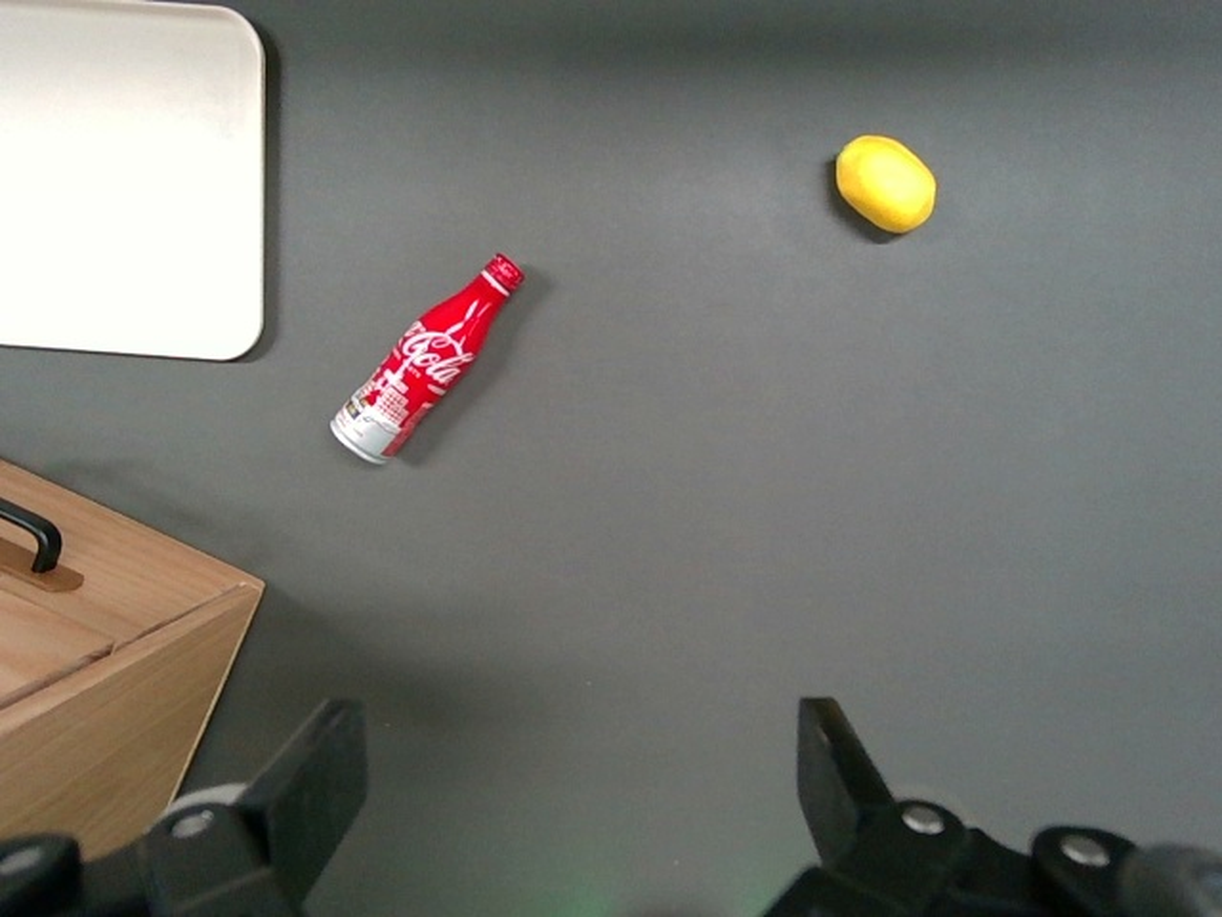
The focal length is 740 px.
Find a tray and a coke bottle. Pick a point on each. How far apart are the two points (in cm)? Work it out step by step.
Tray: pixel (115, 172), depth ≈ 58.0 cm
Coke bottle: pixel (424, 363), depth ≈ 54.0 cm
Difference across the image ≈ 30.3 cm
Depth difference = 58.0 - 54.0 = 4.0 cm
Total distance = √(difference across the image² + depth difference²) = √(30.3² + 4.0²) = 30.6 cm
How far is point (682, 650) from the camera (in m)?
0.62
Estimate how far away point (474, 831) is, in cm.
63.7
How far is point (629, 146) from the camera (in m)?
0.57
